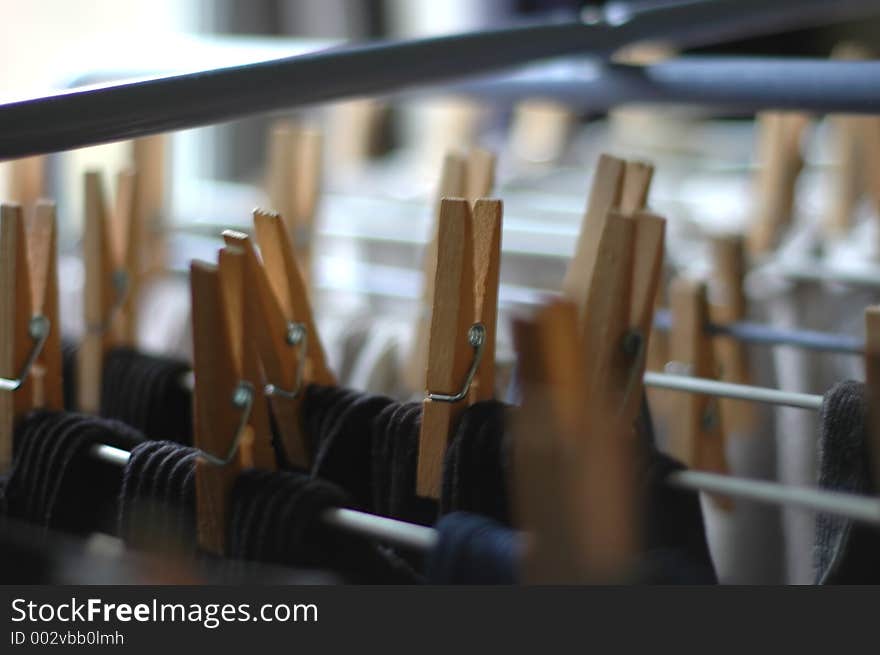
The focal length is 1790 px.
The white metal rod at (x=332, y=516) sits 42 centimetres from the camera.
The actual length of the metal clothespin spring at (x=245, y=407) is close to 2 centimetres.
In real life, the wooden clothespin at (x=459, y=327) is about 7 centimetres long.
